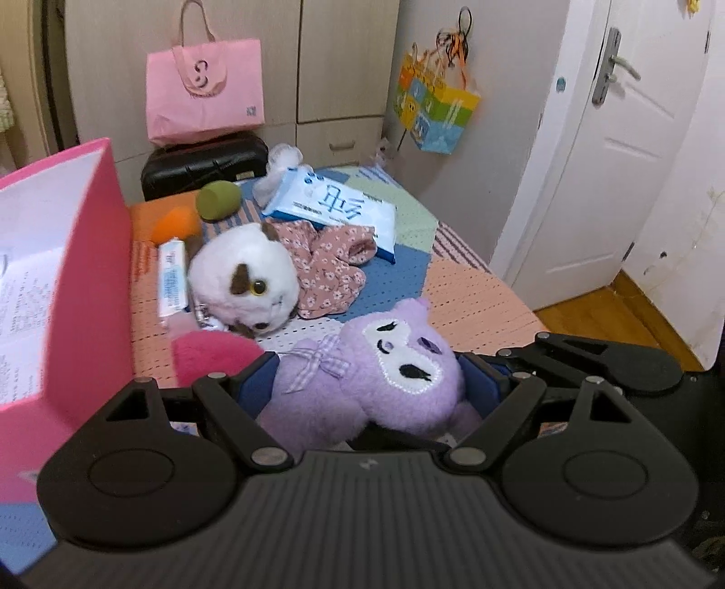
Need to know if point (548, 399) is further from the camera than point (267, 70). Answer in JSON.

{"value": false}

Need to know if point (405, 365) is further from the camera than point (576, 400). Answer in JSON.

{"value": true}

Need to know if point (214, 165) is further from the camera than point (535, 395). Answer in JSON.

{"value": true}

distance camera point (225, 262)
(Unit: centimetres) Answer in JSON.

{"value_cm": 19.2}

Next, the distance between point (535, 395) and point (214, 165). (Unit: centimetres) Answer in JSON.

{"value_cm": 84.3}

